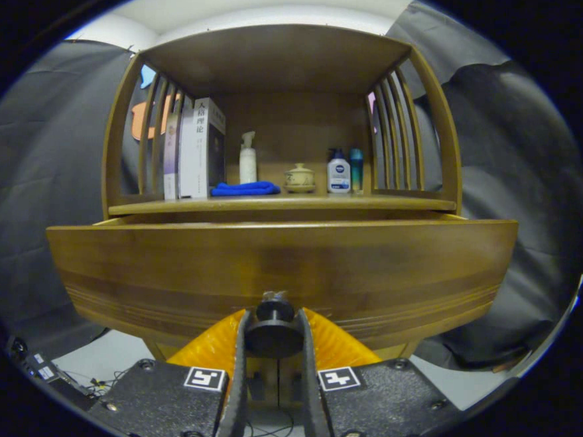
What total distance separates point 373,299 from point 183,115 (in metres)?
0.52

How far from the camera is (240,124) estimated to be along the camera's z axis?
1.805ft

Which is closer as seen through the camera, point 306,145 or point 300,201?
point 300,201

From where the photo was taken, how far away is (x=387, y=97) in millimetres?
398

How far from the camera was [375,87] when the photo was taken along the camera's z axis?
435 millimetres

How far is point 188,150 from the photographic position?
396 mm

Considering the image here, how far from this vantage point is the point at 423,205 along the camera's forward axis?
0.811ft

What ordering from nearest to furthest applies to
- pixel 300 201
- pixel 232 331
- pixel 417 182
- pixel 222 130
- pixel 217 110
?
pixel 232 331
pixel 300 201
pixel 417 182
pixel 217 110
pixel 222 130

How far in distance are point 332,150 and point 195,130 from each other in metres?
0.35

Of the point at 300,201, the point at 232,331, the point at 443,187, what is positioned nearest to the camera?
the point at 232,331

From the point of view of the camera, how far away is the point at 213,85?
1.485 ft

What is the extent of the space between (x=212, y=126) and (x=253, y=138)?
0.15 metres

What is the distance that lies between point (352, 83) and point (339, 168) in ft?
0.98

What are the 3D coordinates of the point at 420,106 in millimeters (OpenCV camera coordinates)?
(604, -605, 711)

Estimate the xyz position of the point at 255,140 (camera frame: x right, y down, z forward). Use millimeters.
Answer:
(-99, -252, 559)

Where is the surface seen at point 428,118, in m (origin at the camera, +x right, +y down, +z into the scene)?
(0.628, -0.532, 0.710)

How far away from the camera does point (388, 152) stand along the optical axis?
1.499 feet

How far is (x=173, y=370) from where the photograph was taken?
52 mm

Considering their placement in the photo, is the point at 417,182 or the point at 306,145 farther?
the point at 306,145

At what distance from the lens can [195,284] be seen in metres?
0.14

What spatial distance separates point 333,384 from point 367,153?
0.62m

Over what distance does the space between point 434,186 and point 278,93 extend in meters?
0.72

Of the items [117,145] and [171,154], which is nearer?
[117,145]
